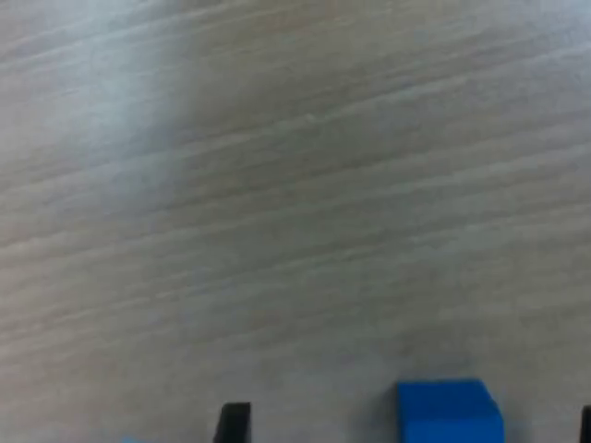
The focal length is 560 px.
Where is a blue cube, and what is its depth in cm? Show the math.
Location: (446, 411)
Endpoints: (398, 411), (499, 411)
Size in the image = 499 - 398 = 101 px
Real size ≈ 2.6 cm
Distance from the camera = focal length · real size / size in the image = 560 · 2.6 / 101 = 14.4 cm
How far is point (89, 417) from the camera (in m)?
0.182
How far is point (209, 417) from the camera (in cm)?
17.9
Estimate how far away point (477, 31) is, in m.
0.162
